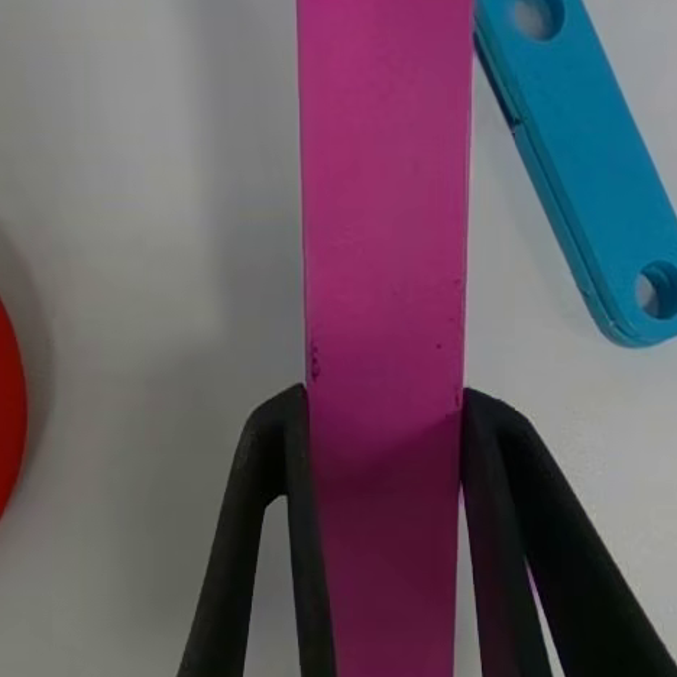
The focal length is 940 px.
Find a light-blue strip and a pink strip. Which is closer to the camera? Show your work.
Light-blue strip: at (583, 164), depth ≈ 15.2 cm
Pink strip: at (382, 209), depth ≈ 10.7 cm
Comparison: 10.7 < 15.2
Closer: pink strip
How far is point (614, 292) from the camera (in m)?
0.154
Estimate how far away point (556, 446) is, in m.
0.160
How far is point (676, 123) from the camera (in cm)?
16.6
